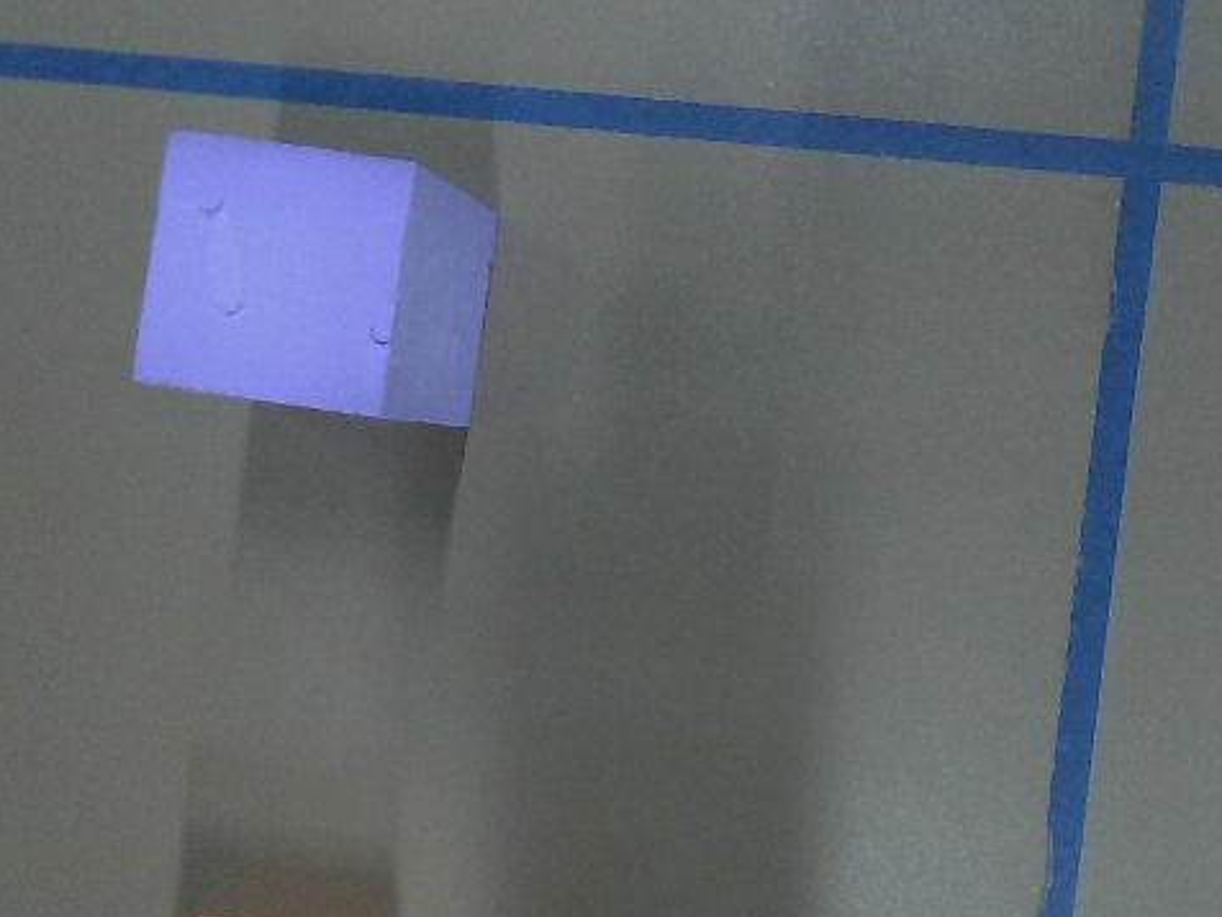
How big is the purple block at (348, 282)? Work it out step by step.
Real size: about 8.3 cm
Opposite edges: (152, 254), (487, 302)
Apparent size = sqrt((487 - 152)^2 + (302 - 254)^2) = 338 px
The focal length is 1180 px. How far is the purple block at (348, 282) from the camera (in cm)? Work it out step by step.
Distance = focal length * real size / apparent size = 1180 * 8.3 / 338 = 29.0 cm
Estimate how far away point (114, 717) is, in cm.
34.2
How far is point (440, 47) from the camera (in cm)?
33.3
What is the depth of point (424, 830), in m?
0.335
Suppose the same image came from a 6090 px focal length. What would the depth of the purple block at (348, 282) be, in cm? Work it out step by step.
Distance = focal length * real size / apparent size = 6090 * 8.3 / 338 = 149.5 cm
